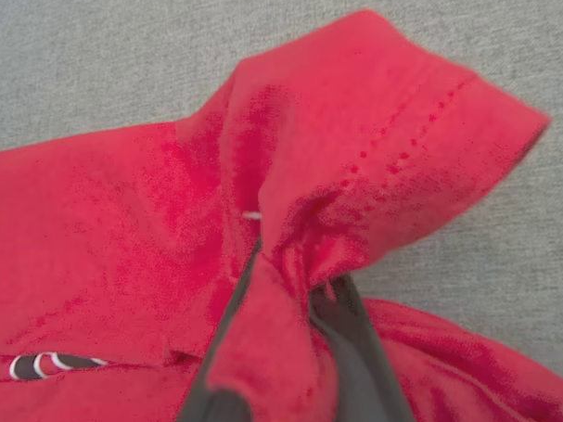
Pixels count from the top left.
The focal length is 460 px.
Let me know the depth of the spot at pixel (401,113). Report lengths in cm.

It's roughly 7.2 cm from the lens.

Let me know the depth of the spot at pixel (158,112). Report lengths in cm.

It's roughly 19.5 cm from the lens.

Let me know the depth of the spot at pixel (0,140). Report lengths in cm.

It's roughly 23.1 cm from the lens.

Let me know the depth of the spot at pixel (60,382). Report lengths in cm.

It's roughly 17.7 cm from the lens.

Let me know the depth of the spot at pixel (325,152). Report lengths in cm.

It's roughly 7.7 cm from the lens.

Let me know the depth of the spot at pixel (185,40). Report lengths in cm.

It's roughly 19.8 cm from the lens.

